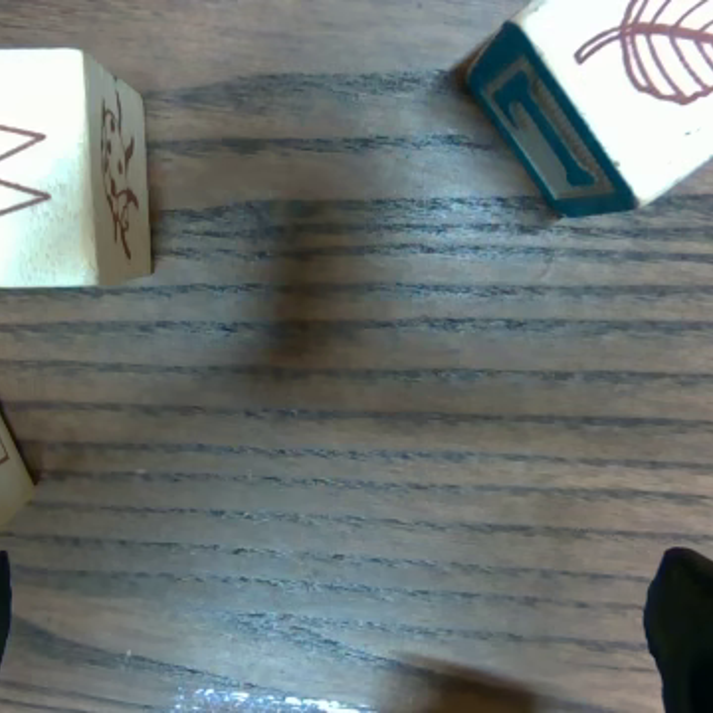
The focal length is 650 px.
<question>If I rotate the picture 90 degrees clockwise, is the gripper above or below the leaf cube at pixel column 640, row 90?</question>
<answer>above</answer>
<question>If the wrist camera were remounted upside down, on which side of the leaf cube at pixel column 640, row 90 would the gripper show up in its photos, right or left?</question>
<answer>right</answer>
